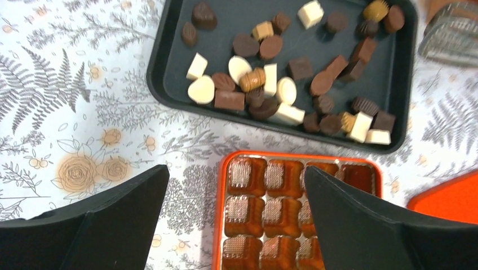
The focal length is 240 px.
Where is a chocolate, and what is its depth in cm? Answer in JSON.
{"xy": [203, 18], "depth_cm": 30.2}
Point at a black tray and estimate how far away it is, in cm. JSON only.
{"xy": [384, 82], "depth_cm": 35.2}
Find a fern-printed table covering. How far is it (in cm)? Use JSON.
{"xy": [90, 131], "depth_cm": 28.4}
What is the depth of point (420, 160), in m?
0.35
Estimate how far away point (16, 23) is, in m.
0.28
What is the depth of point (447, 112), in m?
0.37
